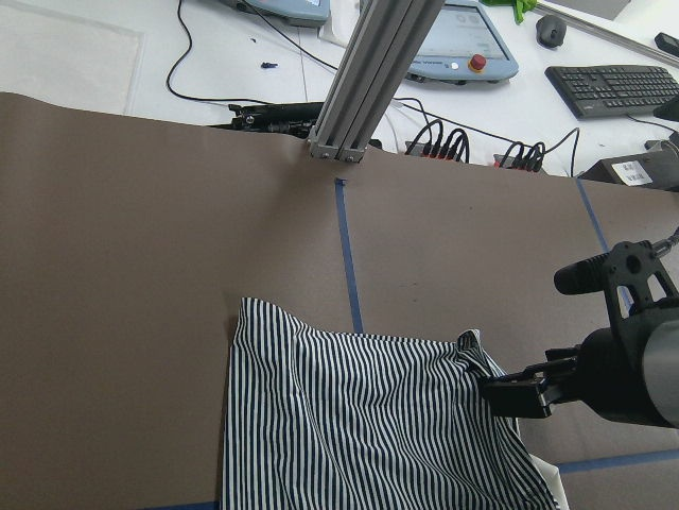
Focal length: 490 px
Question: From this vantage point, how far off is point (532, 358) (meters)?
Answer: 0.566 m.

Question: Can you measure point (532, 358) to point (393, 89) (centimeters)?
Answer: 33.9 cm.

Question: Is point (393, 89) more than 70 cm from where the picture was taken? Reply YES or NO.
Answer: NO.

